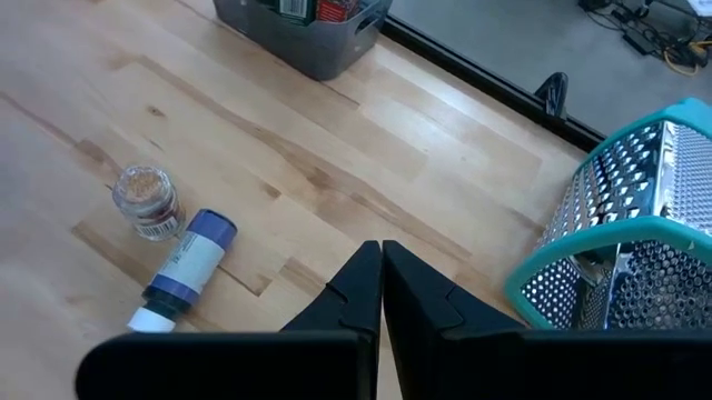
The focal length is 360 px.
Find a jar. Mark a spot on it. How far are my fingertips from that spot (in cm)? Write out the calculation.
Where the fingertips would meet: at (388, 261), depth ~ 10.9 cm
Jar: at (145, 195), depth ~ 25.3 cm
Ahead = object depth - fingertip depth = 25.3 - 10.9 = 14.4 cm
Right of the fingertips ~ -15.7 cm
Down from the fingertips ~ -2.2 cm
Straight-line distance = sqrt(ahead**2 + right**2 + down**2) = sqrt(14.4**2 + (-15.7)**2 + (-2.2)**2) = 21.4 cm
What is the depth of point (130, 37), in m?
0.397
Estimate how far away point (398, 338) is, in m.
0.085
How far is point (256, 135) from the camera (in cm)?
36.4
